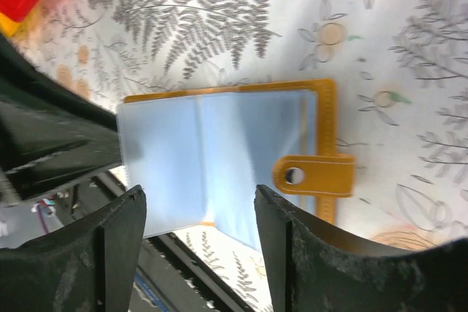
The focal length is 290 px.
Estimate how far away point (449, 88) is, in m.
0.124
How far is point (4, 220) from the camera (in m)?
0.633
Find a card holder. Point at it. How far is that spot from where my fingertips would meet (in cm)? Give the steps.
Where the fingertips would meet: at (200, 191), depth ~ 14.9 cm
Card holder: at (215, 141), depth ~ 19.5 cm
Ahead = object depth - fingertip depth = 19.5 - 14.9 = 4.6 cm
Right of the fingertips ~ 1.0 cm
Down from the fingertips ~ -2.8 cm
Total distance = sqrt(ahead**2 + right**2 + down**2) = sqrt(4.6**2 + 1.0**2 + (-2.8)**2) = 5.5 cm
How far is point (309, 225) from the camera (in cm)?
9.1
